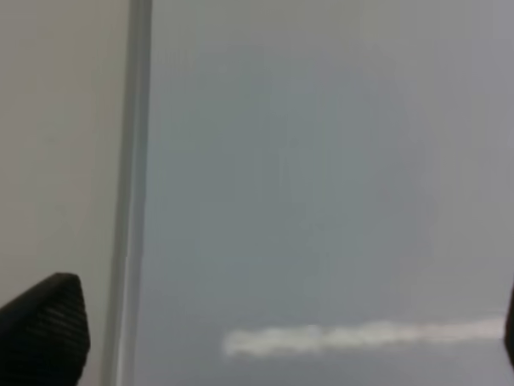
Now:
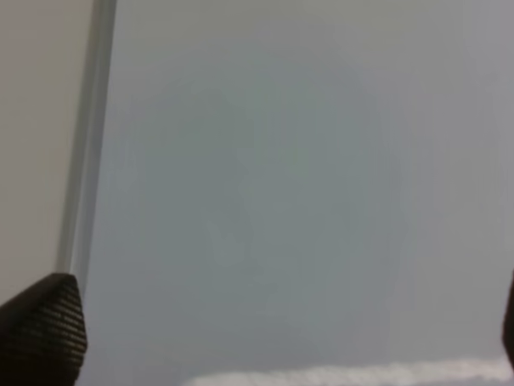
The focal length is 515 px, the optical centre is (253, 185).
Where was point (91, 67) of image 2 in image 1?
[130, 67]
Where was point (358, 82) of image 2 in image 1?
[386, 64]
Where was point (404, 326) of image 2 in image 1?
[436, 301]
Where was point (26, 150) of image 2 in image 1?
[80, 152]
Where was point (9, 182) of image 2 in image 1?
[68, 183]
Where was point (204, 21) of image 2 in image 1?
[233, 12]
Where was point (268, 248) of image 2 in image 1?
[305, 233]
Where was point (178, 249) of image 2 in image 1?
[223, 237]
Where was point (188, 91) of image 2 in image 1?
[222, 84]
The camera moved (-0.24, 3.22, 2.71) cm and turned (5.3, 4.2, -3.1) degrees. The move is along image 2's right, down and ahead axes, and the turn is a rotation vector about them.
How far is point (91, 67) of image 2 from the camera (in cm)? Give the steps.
Same point in image 1: (130, 67)
Lens distortion: small
Corrected for the turn = (130, 67) rotated by (-5.3, -4.2, 3.1) degrees = (97, 107)
Shift in y = 107 - 67 = 40 px
Pixels from centre = 107 - 185 = -78 px
Depth = (focal length * move down - pixels from centre * move ahead) / shift = (515 * 3.22 - (-78) * 2.71) / 40 = (1658.3 - (-211.38)) / 40 = 1869.68 / 40 = 46.7 cm
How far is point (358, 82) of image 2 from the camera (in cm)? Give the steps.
Same point in image 1: (386, 64)
Lens distortion: small
Corrected for the turn = (386, 64) rotated by (-5.3, -4.2, 3.1) degrees = (349, 121)
Shift in y = 121 - 82 = 39 px
Pixels from centre = 121 - 185 = -64 px
Depth = (focal length * move down - pixels from centre * move ahead) / shift = (515 * 3.22 - (-64) * 2.71) / 39 = (1658.3 - (-173.44)) / 39 = 1831.74 / 39 = 47.0 cm
